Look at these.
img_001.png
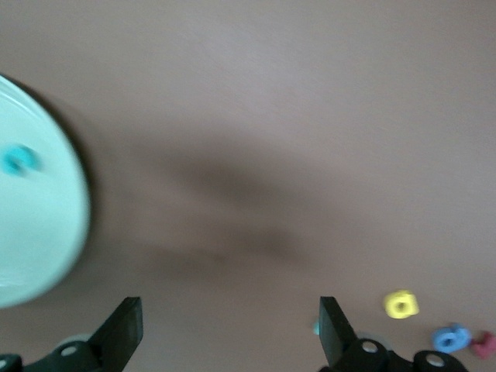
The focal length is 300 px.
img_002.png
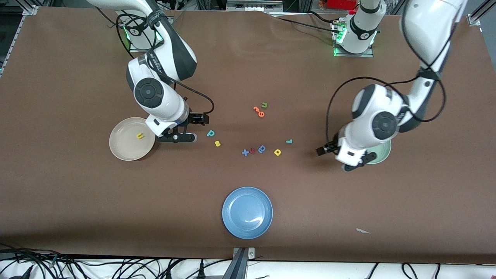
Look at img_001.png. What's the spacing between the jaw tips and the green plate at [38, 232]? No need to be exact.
19 cm
